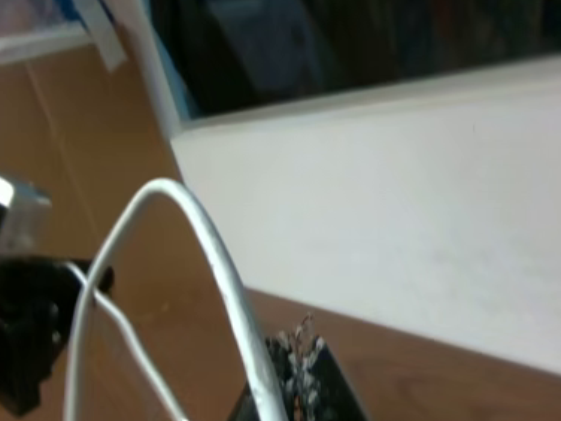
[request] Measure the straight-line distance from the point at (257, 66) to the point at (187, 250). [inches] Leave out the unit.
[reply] 18.0
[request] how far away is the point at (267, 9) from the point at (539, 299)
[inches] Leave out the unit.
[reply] 24.4
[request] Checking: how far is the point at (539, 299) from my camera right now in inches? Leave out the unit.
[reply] 22.6
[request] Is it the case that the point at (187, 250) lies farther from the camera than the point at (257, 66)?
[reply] yep
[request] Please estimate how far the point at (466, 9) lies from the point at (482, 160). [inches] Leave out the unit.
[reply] 7.7
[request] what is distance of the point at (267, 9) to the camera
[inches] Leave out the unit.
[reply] 32.9
